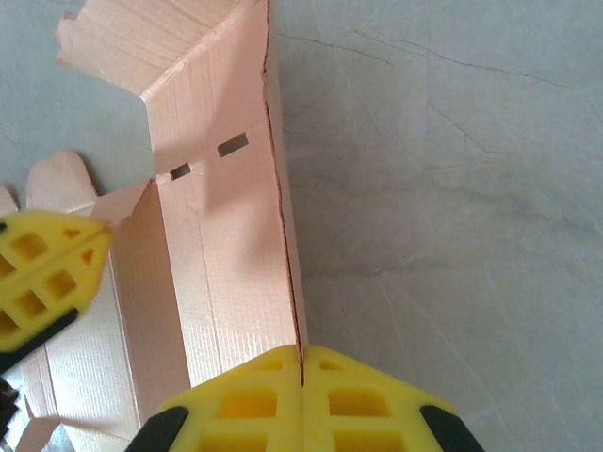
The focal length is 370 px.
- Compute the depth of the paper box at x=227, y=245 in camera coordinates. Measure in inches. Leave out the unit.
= 5.9
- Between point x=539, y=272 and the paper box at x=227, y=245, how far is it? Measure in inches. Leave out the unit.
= 4.4
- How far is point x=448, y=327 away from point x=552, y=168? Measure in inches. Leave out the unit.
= 2.5
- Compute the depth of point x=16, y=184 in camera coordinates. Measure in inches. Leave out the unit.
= 10.3
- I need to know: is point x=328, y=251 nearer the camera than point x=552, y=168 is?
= no
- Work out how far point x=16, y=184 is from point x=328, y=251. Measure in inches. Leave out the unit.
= 9.5
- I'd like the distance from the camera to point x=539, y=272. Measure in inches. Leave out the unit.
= 4.7
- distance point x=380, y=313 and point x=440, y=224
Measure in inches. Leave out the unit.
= 1.7
